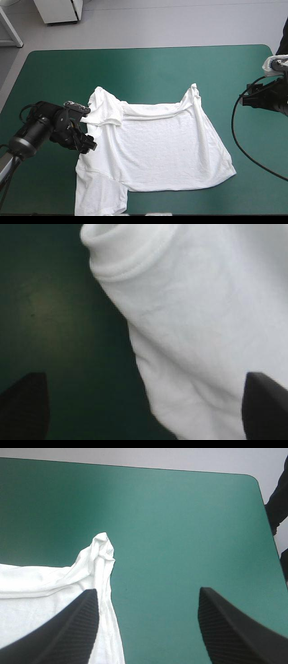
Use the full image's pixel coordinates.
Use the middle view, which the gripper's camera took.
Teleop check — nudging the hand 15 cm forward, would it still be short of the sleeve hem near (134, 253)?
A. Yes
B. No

B. No

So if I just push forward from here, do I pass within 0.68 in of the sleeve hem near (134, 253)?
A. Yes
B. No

B. No

